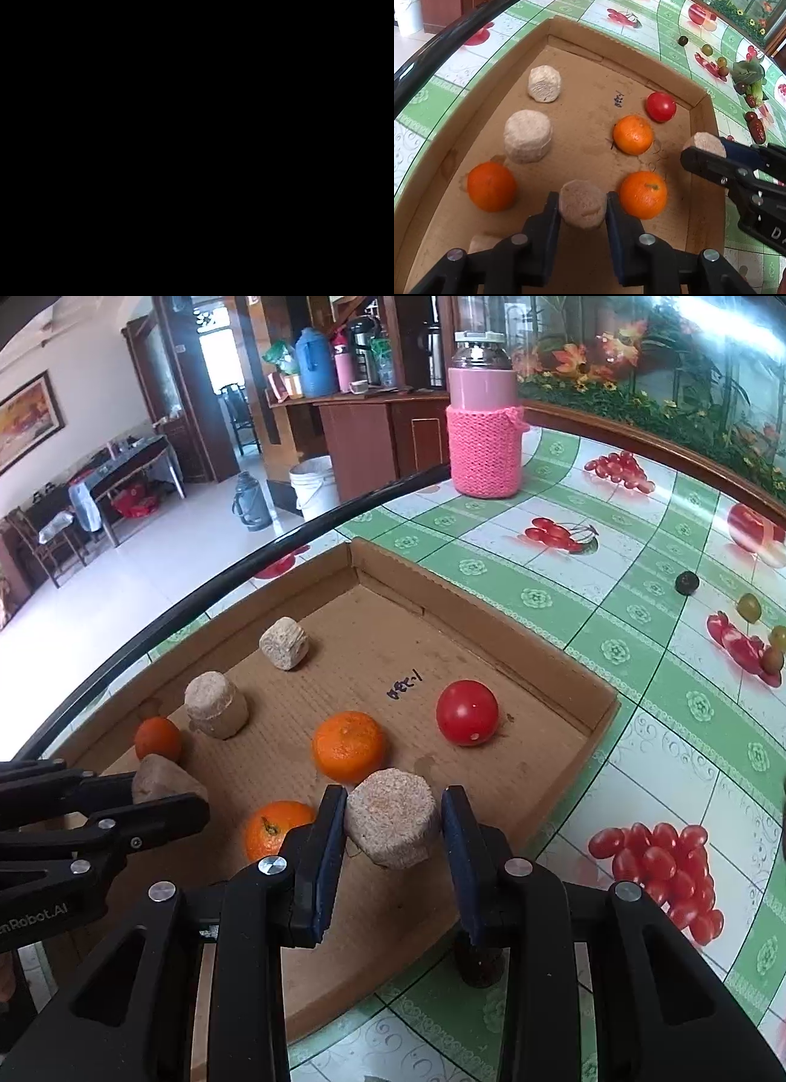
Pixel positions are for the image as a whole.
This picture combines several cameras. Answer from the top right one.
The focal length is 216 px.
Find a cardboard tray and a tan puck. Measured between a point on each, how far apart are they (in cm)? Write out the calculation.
Cardboard tray: at (704, 210), depth ≈ 15.6 cm
Tan puck: at (581, 208), depth ≈ 9.9 cm
Gap in the image plane ≈ 10.9 cm
Depth gap = 15.6 − 9.9 = 5.7 cm
Distance = √(gap in the image plane² + depth gap²) = √(10.9² + 5.7²) = 12.3 cm
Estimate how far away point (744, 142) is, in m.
0.260
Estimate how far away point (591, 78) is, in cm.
21.6
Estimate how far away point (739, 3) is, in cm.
83.8
